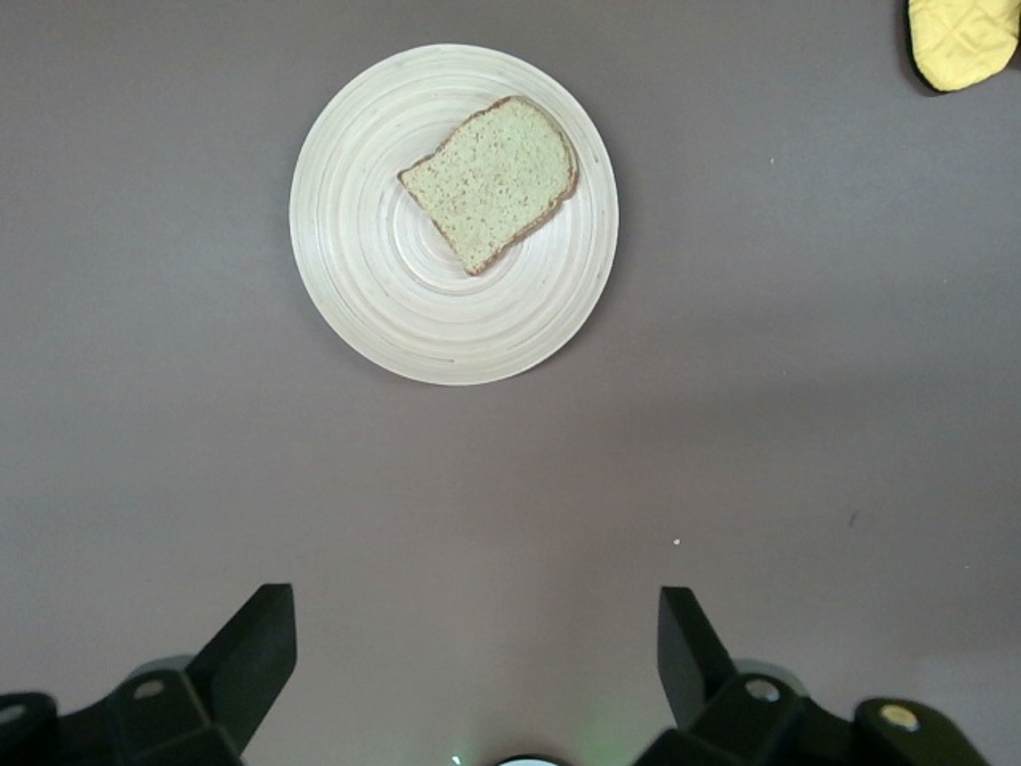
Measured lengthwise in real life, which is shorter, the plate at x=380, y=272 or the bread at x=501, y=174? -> the bread
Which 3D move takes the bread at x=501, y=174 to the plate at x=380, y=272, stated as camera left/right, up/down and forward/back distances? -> left 118 millimeters, then down 80 millimeters, then forward 39 millimeters
